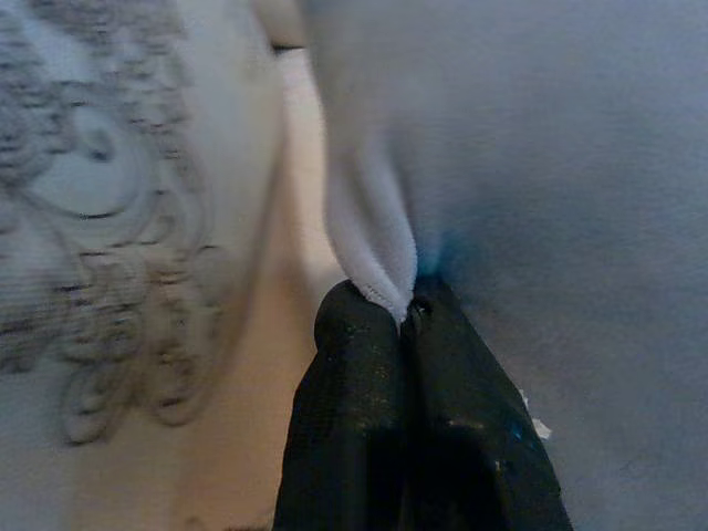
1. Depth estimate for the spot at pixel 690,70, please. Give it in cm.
8.1 cm
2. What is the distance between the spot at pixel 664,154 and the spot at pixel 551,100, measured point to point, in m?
0.022 m
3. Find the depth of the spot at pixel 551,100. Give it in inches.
3.3 in
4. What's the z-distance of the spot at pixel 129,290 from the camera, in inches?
5.5 in
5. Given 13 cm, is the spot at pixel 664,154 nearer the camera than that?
Yes
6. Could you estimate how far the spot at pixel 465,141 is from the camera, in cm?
8.6 cm
